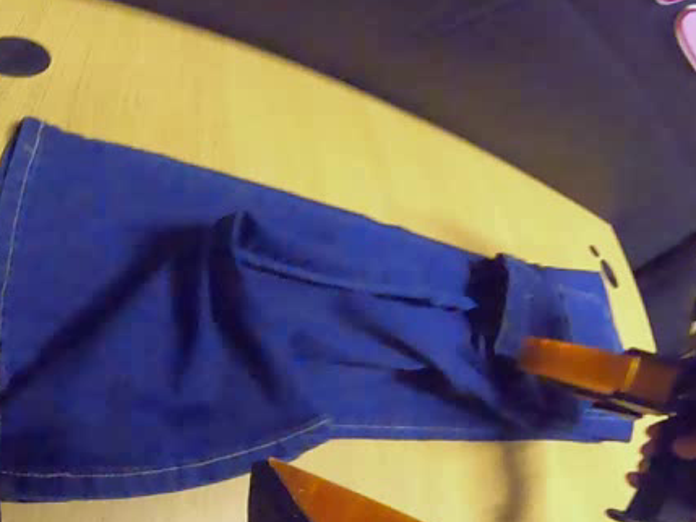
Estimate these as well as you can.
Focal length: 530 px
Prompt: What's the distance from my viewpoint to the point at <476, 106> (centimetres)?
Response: About 56.8 cm from the camera.

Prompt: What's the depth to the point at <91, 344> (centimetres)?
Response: Close to 21.6 cm.

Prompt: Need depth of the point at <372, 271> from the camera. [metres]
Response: It's roughly 0.374 m from the lens.

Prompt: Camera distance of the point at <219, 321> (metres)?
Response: Its depth is about 0.268 m.

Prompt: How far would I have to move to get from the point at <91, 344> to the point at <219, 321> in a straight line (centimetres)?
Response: That's roughly 7.2 cm.

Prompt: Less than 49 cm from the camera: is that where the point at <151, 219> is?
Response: yep

